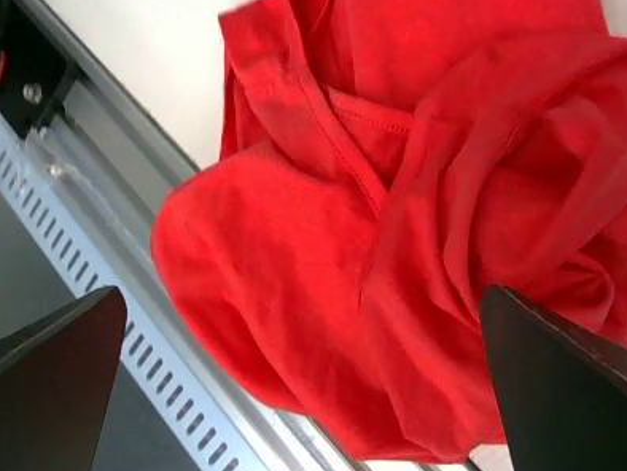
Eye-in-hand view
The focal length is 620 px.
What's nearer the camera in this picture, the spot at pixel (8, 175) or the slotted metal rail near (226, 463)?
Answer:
slotted metal rail near (226, 463)
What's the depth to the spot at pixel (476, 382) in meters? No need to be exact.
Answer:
0.25
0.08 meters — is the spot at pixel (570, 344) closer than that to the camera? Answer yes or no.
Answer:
no
